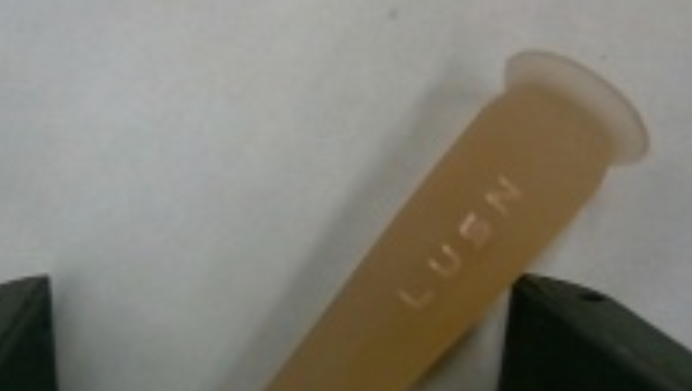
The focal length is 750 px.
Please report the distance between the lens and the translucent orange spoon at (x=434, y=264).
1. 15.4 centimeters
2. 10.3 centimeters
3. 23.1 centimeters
2. 10.3 centimeters
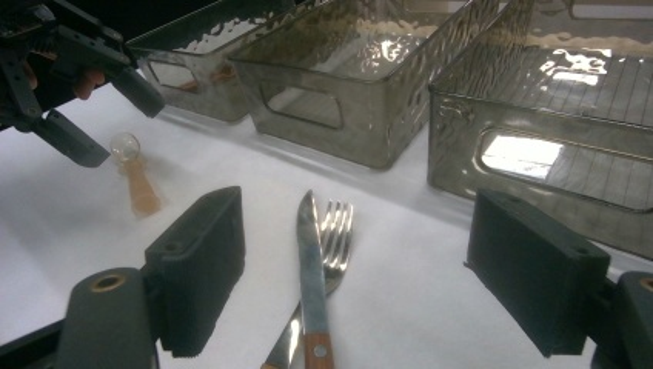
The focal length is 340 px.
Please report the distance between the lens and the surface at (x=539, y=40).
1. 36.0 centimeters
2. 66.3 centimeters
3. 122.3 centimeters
1. 36.0 centimeters
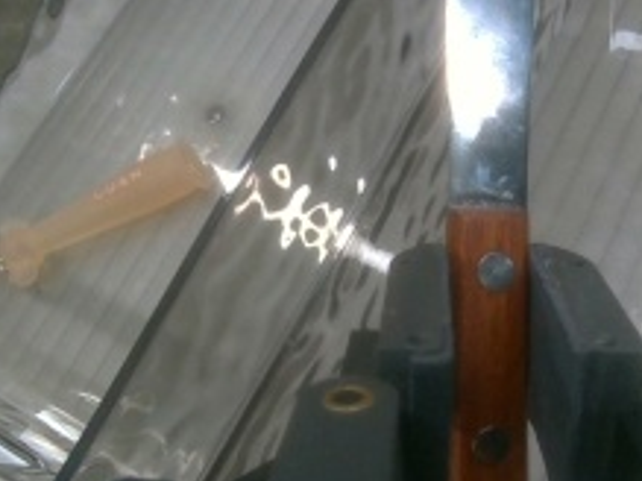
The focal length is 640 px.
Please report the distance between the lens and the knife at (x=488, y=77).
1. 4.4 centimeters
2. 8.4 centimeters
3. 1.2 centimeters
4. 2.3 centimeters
2. 8.4 centimeters
